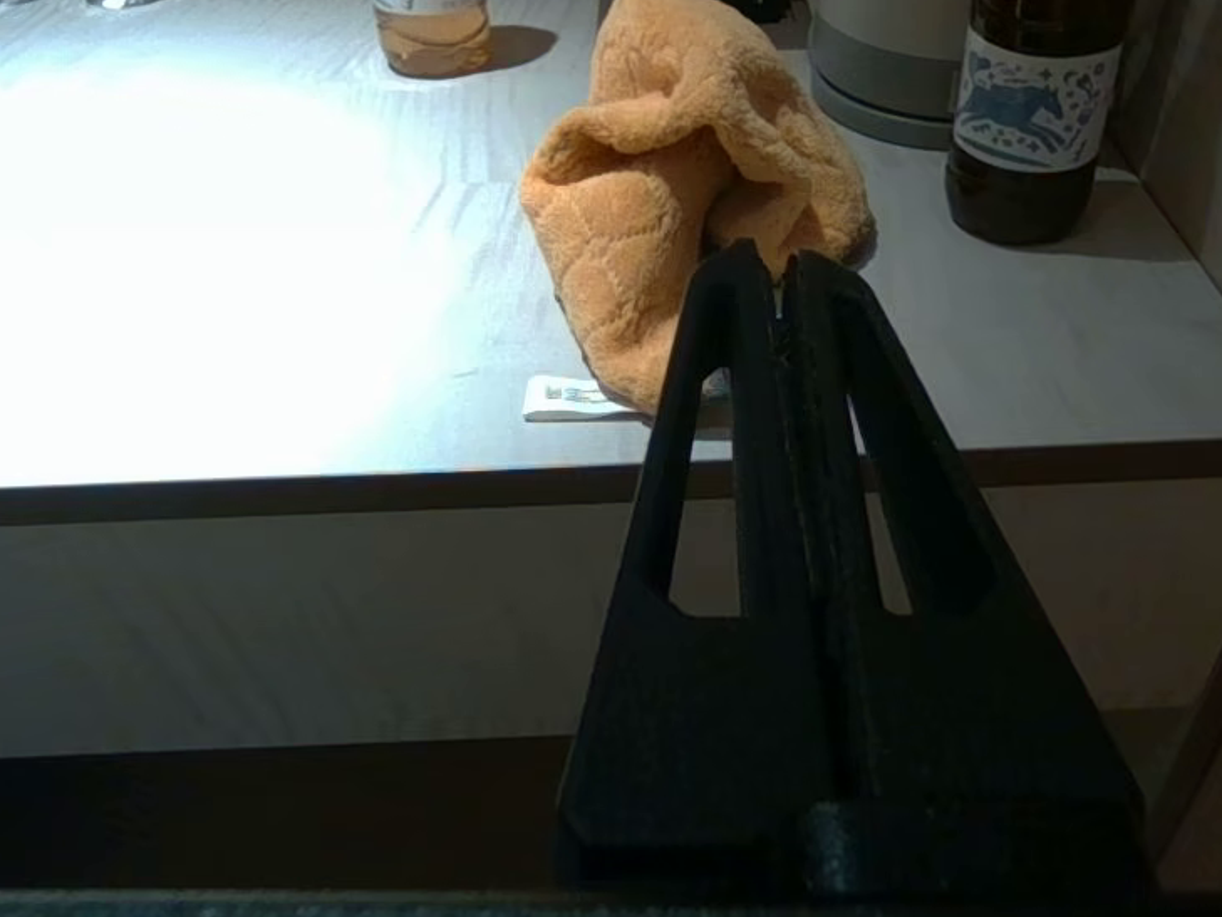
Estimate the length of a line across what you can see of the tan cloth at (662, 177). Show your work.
Physical size ≈ 13.0 cm
Edge pixels: (548, 268), (790, 76)
Size in the image = √((790 - 548)² + (268 - 76)²) = 309 px
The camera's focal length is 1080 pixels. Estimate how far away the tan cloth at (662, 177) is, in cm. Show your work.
Depth = focal length × physical size / size in the image = 1080 × 13.0 / 309 = 45.4 cm
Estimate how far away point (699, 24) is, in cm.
42.9
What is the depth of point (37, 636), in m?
0.420
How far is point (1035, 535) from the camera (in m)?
0.413
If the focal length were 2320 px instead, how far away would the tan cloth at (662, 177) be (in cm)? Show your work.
Depth = focal length × physical size / size in the image = 2320 × 13.0 / 309 = 97.6 cm
